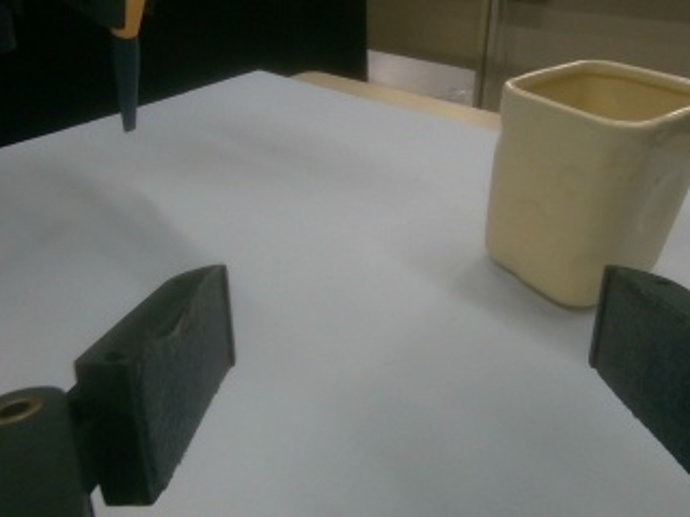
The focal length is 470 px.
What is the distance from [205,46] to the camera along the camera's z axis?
3.661 feet

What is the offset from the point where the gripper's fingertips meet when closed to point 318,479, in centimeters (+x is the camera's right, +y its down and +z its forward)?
(-2.5, 8.3, 7.9)

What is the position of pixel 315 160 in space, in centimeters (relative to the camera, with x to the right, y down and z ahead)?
(-2.6, -9.0, 43.0)

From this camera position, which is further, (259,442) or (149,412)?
(259,442)

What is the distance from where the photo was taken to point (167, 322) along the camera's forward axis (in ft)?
0.245

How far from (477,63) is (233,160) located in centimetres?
149.6

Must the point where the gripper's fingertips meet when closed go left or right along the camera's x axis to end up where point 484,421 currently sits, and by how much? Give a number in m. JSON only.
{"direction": "right", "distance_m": 0.047}

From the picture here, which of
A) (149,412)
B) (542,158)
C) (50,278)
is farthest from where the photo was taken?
(50,278)

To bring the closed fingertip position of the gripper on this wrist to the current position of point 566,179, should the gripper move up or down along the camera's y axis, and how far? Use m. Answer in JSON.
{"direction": "up", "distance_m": 0.044}

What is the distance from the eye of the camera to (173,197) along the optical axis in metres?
0.394

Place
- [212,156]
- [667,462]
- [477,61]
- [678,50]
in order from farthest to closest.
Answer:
1. [477,61]
2. [678,50]
3. [212,156]
4. [667,462]

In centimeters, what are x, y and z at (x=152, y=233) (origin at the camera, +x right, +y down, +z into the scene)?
(-14.1, -1.8, 35.2)

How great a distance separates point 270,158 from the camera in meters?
0.442

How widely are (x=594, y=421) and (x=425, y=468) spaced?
78 mm

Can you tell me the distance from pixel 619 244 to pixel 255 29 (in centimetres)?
123.5

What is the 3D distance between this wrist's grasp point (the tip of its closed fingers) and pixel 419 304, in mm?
159

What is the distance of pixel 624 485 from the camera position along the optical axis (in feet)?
0.581

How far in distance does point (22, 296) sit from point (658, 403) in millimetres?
340

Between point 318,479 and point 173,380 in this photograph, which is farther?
point 318,479

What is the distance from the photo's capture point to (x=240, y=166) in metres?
0.429

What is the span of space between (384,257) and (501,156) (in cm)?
9.8

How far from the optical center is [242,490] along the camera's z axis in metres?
0.190

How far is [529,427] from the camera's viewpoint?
0.657 feet

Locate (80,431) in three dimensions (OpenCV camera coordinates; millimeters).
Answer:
(-34, 23, 63)

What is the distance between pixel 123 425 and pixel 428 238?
0.888 ft

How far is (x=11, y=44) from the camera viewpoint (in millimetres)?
349

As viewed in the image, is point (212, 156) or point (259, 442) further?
point (212, 156)
